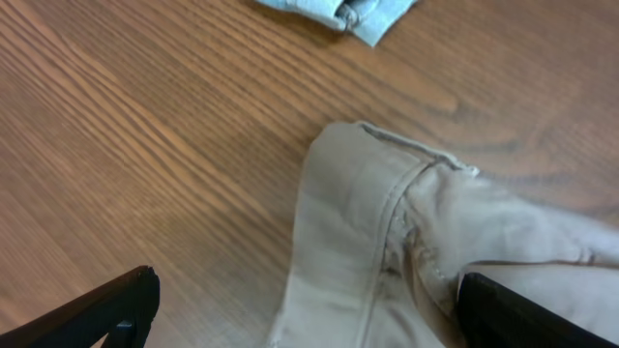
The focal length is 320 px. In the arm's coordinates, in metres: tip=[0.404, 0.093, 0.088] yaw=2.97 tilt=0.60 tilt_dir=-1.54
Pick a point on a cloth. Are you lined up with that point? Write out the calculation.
Cloth: pixel (407, 223)
Spot straight below the gripper: (328, 253)
Offset right in the image ≈ 0.042 m
Offset up in the image ≈ 0.017 m
Image right, in the arm's axes = (cos(yaw), sin(yaw)) = (cos(2.97), sin(2.97)) = (-0.985, 0.171)
Image up, in the arm's axes = (-sin(yaw), cos(yaw)) = (-0.171, -0.985)
Move = offset right * image right + offset up * image up = 0.042 * (-0.985, 0.171) + 0.017 * (-0.171, -0.985) = (-0.044, -0.010) m
Goal = tip + move = (0.404, 0.093) + (-0.044, -0.010) = (0.360, 0.083) m
Length of the move = sqrt((-0.044)^2 + (-0.010)^2) = 0.045 m
Lined up (within 0.02 m)? 0.045 >= 0.02, so no
